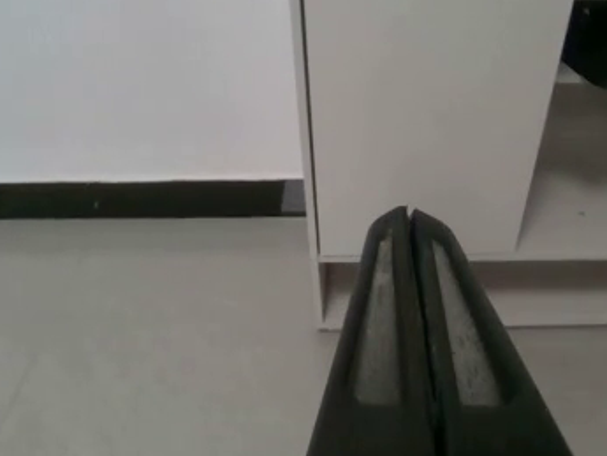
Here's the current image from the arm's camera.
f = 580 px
**Question:** So how far away from us is the spot at pixel column 277, row 264 in this picture (cm)? Format: JSON
**Answer:** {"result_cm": 81.6}

**Question:** So how far away from us is the spot at pixel column 298, row 18 in this picture (cm)? Format: JSON
**Answer:** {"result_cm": 45.9}

**Question:** So how far away from us is the spot at pixel column 127, row 187 in this picture (cm)? Format: JSON
**Answer:** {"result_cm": 87.7}

**Question:** So how far away from us is the spot at pixel column 461, row 108 in this picture (cm)? Format: JSON
**Answer:** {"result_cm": 50.7}

**Question:** So how far away from us is the spot at pixel column 173, row 347 in this picture (cm)? Format: JSON
**Answer:** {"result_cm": 71.7}

